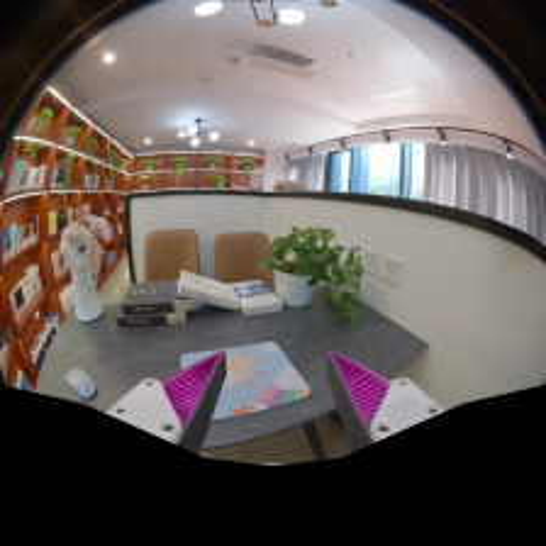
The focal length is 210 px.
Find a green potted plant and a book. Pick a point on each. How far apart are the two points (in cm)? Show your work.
Green potted plant: at (303, 259), depth ≈ 65.8 cm
Book: at (154, 296), depth ≈ 60.6 cm
Offset in the image plane ≈ 48.7 cm
Depth offset = 65.8 − 60.6 = 5.2 cm
Straight-line distance = √(offset in the image plane² + depth offset²) = √(48.7² + 5.2²) = 49.0 cm
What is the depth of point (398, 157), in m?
2.170
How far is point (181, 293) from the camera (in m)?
0.607
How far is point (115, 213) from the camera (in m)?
3.176
